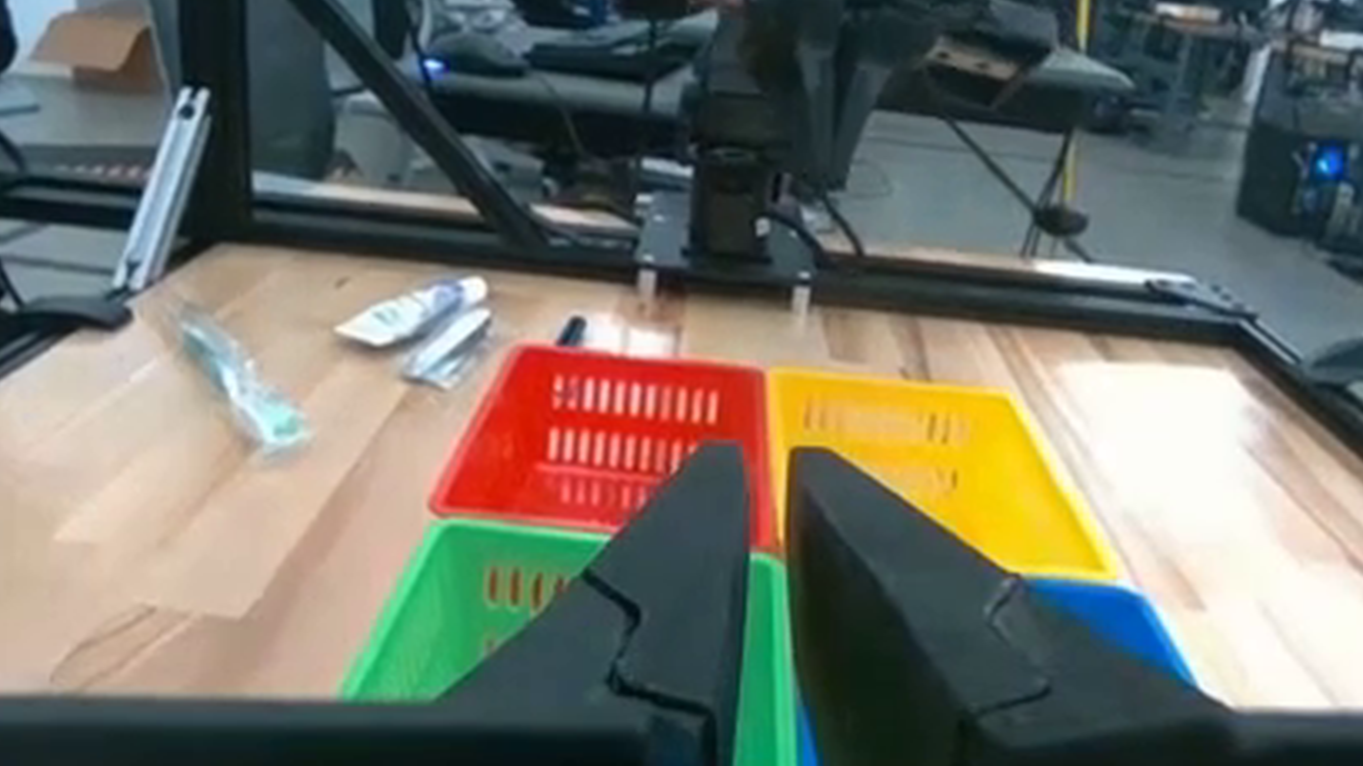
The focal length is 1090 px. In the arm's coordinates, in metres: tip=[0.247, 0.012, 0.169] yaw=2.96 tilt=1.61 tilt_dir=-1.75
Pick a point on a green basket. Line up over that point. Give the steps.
Green basket: at (484, 574)
Where the gripper would land: below the picture
Error right in the picture ≈ -0.060 m
Error up in the picture ≈ 0.200 m
Picture right, in the arm's axes = (cos(yaw), sin(yaw)) = (cos(2.96), sin(2.96)) = (-0.984, 0.181)
Picture up, in the arm's axes = (-sin(yaw), cos(yaw)) = (-0.181, -0.984)
Move = error right × picture right + error up × picture up = -0.060 × (-0.984, 0.181) + 0.200 × (-0.181, -0.984) = (0.023, -0.208) m
Goal = tip + move = (0.247, 0.012) + (0.023, -0.208) = (0.270, -0.196) m
Distance to move = √(0.023² + (-0.208)²) = 0.209 m
Lined up before moving (within 0.02 m)? 0.209 ≥ 0.02, so no
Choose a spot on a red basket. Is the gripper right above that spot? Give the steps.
Red basket: at (598, 421)
Where the gripper would land: below the picture
Error right in the picture ≈ -0.035 m
Error up in the picture ≈ 0.349 m
Picture right, in the arm's axes = (cos(yaw), sin(yaw)) = (cos(2.96), sin(2.96)) = (-0.984, 0.181)
Picture up, in the arm's axes = (-sin(yaw), cos(yaw)) = (-0.181, -0.984)
Move = error right × picture right + error up × picture up = -0.035 × (-0.984, 0.181) + 0.349 × (-0.181, -0.984) = (-0.029, -0.350) m
Goal = tip + move = (0.247, 0.012) + (-0.029, -0.350) = (0.218, -0.338) m
Distance to move = √((-0.029)² + (-0.350)²) = 0.351 m
Lined up (within 0.02 m)? 0.351 ≥ 0.02, so no
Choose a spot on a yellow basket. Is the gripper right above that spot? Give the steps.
Yellow basket: at (944, 441)
Where the gripper would land: below the picture
Error right in the picture ≈ 0.121 m
Error up in the picture ≈ 0.348 m
Picture right, in the arm's axes = (cos(yaw), sin(yaw)) = (cos(2.96), sin(2.96)) = (-0.984, 0.181)
Picture up, in the arm's axes = (-sin(yaw), cos(yaw)) = (-0.181, -0.984)
Move = error right × picture right + error up × picture up = 0.121 × (-0.984, 0.181) + 0.348 × (-0.181, -0.984) = (-0.182, -0.321) m
Goal = tip + move = (0.247, 0.012) + (-0.182, -0.321) = (0.065, -0.309) m
Distance to move = √((-0.182)² + (-0.321)²) = 0.369 m
Lined up (within 0.02 m)? 0.369 ≥ 0.02, so no
